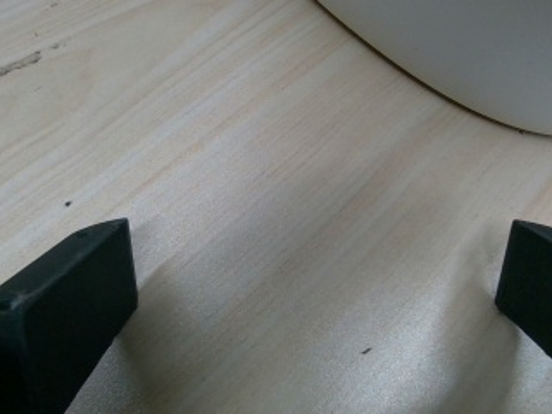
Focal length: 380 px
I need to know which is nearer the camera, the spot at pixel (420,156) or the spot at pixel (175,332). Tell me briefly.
Going with the spot at pixel (175,332).
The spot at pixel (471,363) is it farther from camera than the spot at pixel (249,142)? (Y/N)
N.
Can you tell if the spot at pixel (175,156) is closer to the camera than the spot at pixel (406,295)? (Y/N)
N.
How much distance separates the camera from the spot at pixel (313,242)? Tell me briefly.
Around 10.5 cm.
